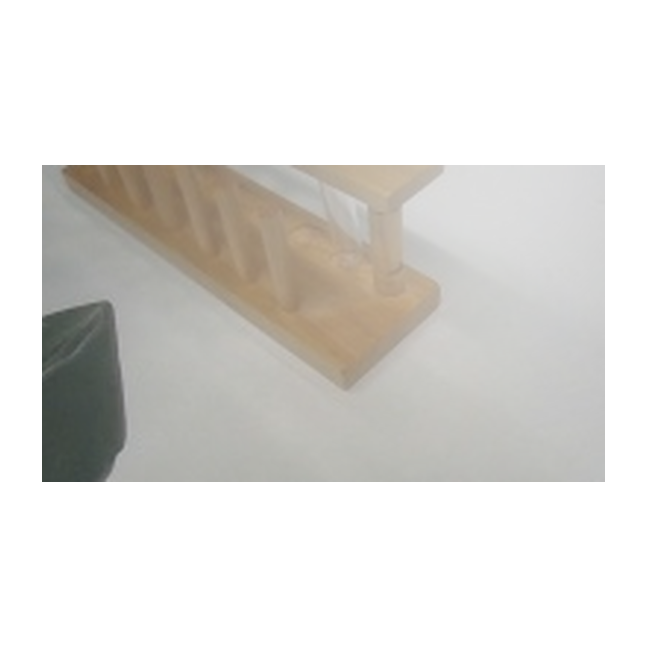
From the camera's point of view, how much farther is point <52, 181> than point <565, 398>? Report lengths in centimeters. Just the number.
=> 15.2
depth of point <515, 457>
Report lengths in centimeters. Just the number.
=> 25.0
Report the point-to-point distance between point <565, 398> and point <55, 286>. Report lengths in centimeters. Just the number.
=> 26.2
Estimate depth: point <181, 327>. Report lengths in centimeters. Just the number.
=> 31.6
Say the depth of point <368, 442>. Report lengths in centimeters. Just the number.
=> 26.1
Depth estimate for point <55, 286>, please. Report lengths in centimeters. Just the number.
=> 34.6
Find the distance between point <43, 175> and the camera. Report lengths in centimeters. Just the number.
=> 42.2
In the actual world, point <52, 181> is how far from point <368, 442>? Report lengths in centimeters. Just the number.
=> 28.5
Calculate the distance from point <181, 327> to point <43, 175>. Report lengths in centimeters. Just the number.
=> 18.3
